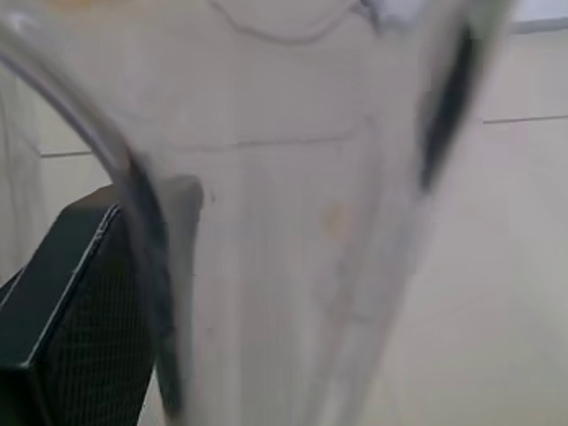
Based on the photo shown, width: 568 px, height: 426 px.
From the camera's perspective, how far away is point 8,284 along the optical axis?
0.070m

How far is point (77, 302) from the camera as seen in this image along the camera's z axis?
0.066 m

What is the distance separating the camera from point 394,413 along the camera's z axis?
18.7cm

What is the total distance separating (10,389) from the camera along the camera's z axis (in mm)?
60
